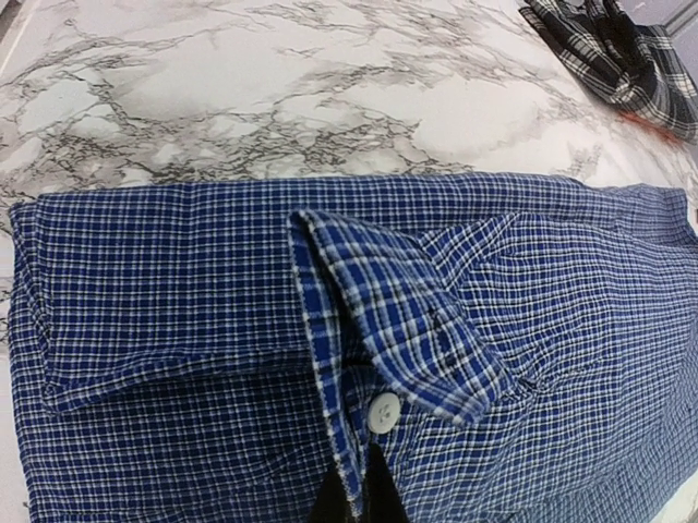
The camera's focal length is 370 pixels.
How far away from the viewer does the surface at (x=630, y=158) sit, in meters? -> 0.333 m
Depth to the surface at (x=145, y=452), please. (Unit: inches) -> 5.2 in
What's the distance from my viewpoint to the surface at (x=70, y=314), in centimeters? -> 13.1 cm
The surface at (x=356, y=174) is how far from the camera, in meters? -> 0.210 m
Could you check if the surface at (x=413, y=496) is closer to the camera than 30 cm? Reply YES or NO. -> YES
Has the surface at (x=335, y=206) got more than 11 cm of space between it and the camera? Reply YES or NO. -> YES
